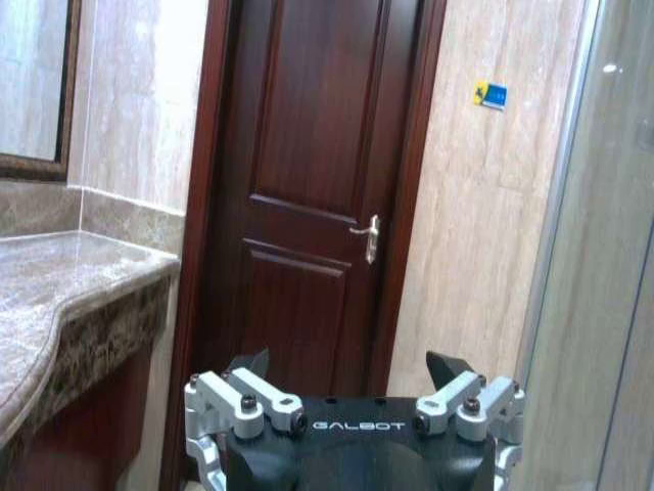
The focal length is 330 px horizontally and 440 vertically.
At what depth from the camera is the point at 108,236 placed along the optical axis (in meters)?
1.19

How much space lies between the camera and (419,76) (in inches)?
47.85

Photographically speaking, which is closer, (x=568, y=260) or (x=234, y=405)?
(x=234, y=405)

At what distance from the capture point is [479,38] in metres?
1.23

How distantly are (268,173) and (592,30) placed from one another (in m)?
1.26

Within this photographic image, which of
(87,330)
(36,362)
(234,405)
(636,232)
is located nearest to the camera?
(234,405)

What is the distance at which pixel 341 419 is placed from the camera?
0.13m

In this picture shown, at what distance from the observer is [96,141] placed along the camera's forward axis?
118.9 centimetres

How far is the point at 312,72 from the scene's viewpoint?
1304mm

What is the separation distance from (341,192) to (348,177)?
54 millimetres

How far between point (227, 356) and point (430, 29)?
3.996 feet

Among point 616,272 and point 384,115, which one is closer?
point 616,272

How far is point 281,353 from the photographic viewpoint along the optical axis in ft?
4.43

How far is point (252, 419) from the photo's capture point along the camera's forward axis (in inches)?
4.96

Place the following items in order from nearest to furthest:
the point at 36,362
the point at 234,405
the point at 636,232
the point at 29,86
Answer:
the point at 234,405 → the point at 36,362 → the point at 636,232 → the point at 29,86

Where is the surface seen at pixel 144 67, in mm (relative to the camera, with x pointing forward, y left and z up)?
(1187, 674, 493)

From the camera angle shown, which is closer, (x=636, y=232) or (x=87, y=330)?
(x=87, y=330)

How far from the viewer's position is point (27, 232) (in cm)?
97.1

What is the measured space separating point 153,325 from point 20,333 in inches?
25.15

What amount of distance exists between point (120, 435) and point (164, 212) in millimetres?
577

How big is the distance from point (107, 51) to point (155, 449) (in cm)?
110.2

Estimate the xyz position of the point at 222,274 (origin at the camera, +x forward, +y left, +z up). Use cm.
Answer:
(132.4, 43.8, -7.4)

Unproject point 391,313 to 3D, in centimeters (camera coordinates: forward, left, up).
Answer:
(124.1, -22.3, -17.7)
